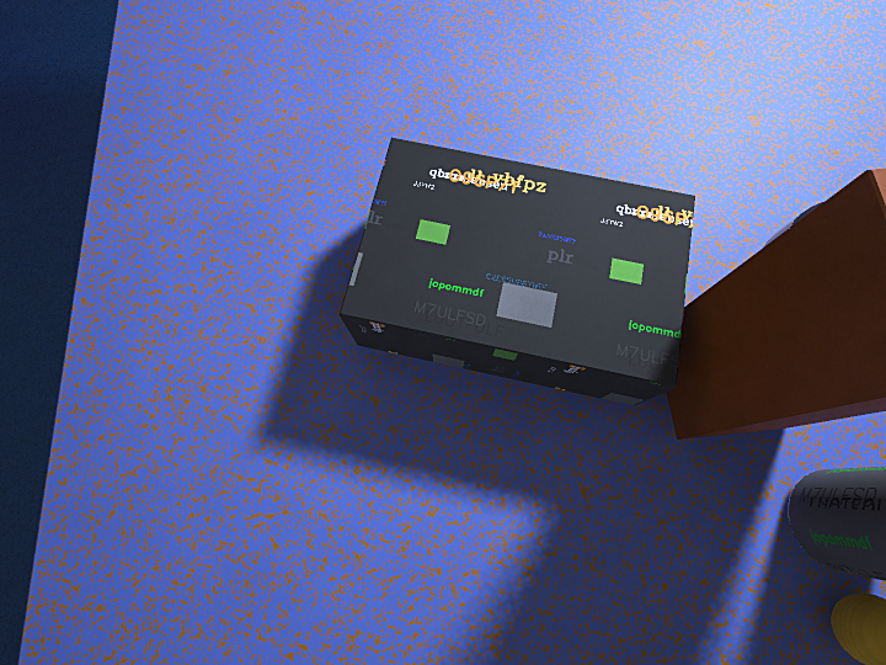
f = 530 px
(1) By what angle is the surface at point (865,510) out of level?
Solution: Roughly 90°.
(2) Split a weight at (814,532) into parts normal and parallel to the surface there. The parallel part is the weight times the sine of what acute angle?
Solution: Roughly 90°.
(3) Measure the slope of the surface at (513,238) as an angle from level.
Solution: Roughly 0°.
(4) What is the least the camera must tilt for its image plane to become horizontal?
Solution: Roughly 16°.
